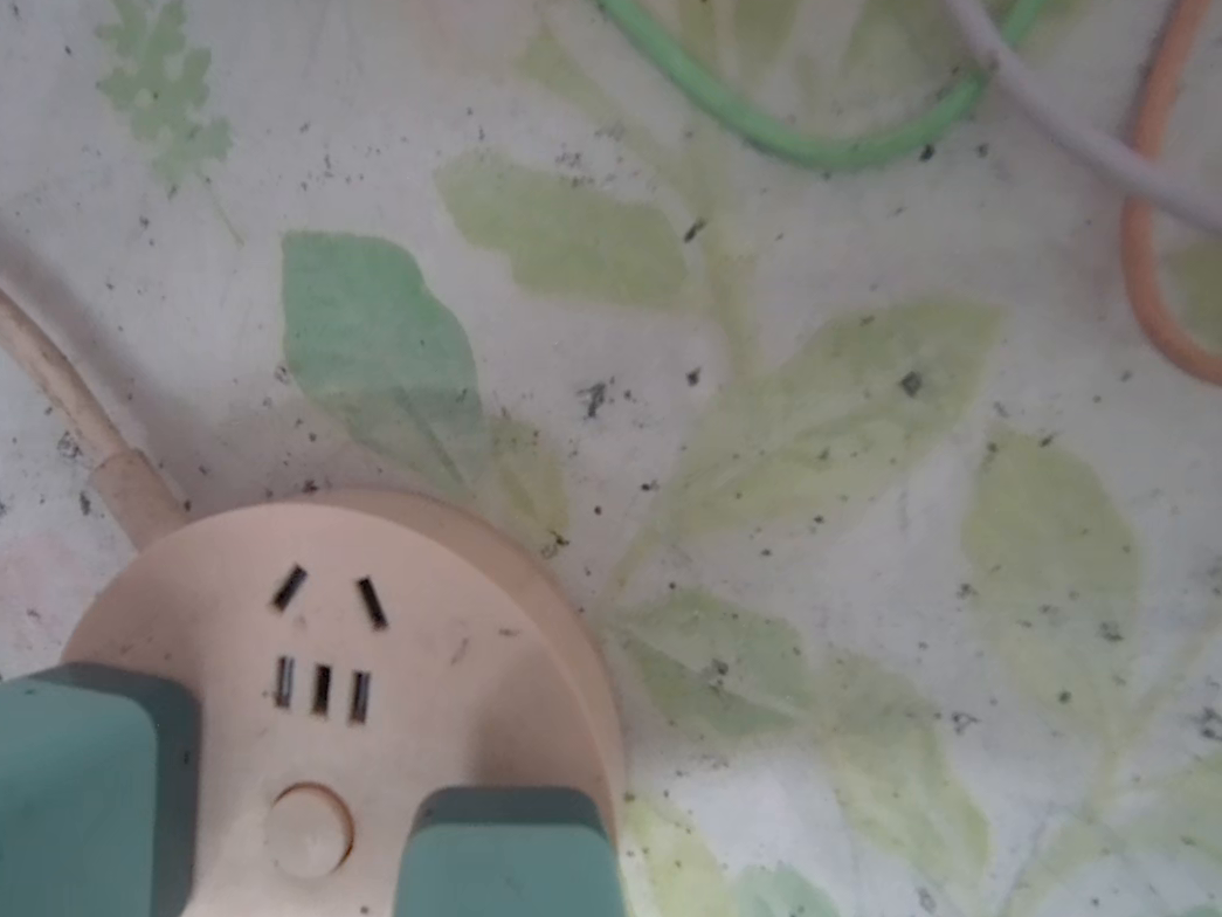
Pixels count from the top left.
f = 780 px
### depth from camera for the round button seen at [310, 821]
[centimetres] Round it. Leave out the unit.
12

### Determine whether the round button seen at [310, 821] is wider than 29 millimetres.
Nope

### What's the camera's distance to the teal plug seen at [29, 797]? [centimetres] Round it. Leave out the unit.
9

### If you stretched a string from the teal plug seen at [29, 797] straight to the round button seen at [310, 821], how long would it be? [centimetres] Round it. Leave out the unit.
4

